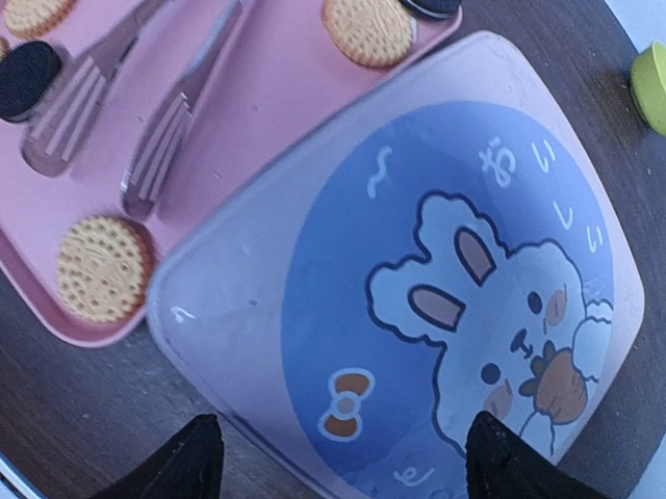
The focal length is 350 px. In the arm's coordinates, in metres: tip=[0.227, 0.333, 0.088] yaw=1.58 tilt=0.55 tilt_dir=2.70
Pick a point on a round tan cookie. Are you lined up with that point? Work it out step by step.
Round tan cookie: at (102, 259)
Where the gripper would land: (337, 425)
Error right in the picture: about -0.091 m
Error up in the picture: about 0.054 m
Picture right, in the arm's axes = (cos(yaw), sin(yaw)) = (cos(1.58), sin(1.58)) = (-0.009, 1.000)
Picture up, in the arm's axes = (-sin(yaw), cos(yaw)) = (-1.000, -0.009)
Move = error right * picture right + error up * picture up = -0.091 * (-0.009, 1.000) + 0.054 * (-1.000, -0.009) = (-0.053, -0.091) m
Target = tip + move = (0.227, 0.333) + (-0.053, -0.091) = (0.174, 0.242) m
Distance to move = sqrt((-0.053)^2 + (-0.091)^2) = 0.105 m
Lined up (within 0.02 m)? 0.105 >= 0.02, so no
